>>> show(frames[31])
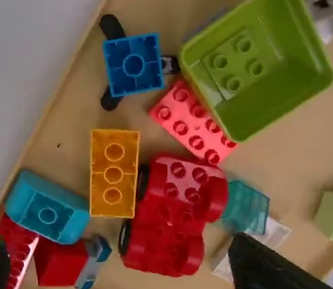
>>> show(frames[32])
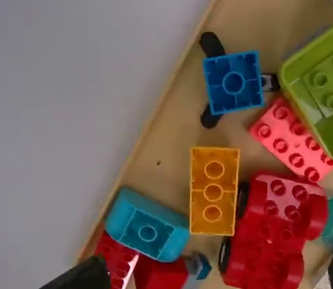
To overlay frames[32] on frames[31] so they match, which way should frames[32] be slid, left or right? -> left
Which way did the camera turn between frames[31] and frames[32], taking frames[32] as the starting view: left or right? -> right
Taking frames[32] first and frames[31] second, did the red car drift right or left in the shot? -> left
